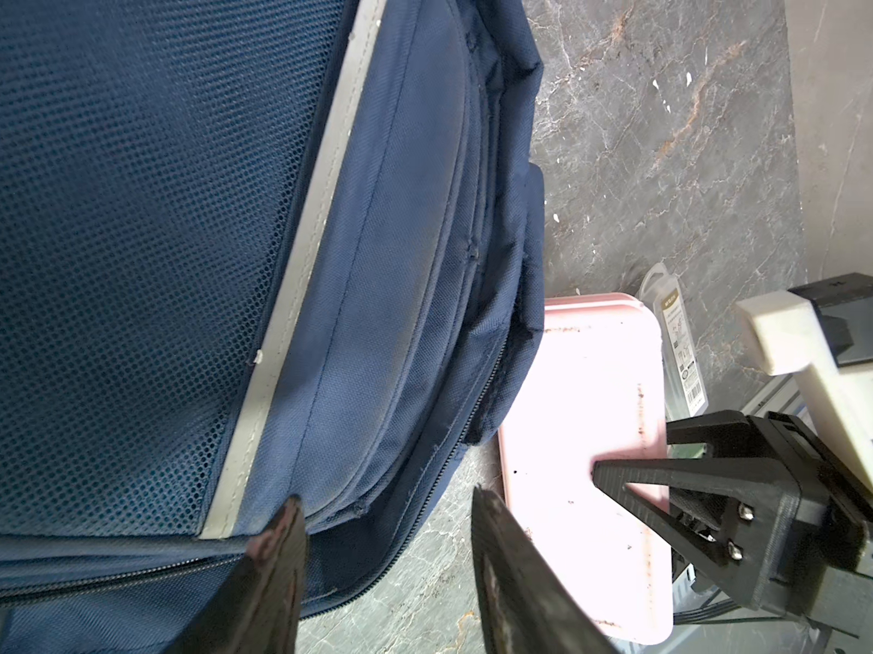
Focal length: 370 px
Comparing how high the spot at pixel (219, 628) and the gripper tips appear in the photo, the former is lower.
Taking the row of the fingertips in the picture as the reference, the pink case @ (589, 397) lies above it.
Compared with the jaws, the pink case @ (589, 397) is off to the right.
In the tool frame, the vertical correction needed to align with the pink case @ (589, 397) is 4 centimetres down.
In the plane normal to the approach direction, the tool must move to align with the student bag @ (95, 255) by 8 centimetres to the left and 6 centimetres up.
